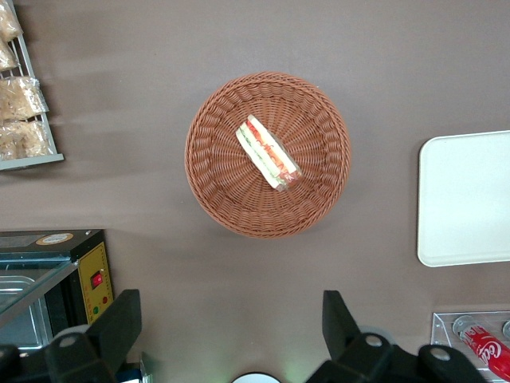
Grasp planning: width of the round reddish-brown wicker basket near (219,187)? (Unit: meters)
Probably around 0.291 m.

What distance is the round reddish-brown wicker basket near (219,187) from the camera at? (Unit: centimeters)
I'd estimate 60.4 cm.

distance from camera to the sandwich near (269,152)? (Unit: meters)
0.500 m, roughly.

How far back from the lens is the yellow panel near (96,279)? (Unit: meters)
0.598 m.

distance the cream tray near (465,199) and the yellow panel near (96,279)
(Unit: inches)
I'd say 29.2 in.

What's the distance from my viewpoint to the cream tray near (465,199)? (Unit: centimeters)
60.9 cm from the camera.

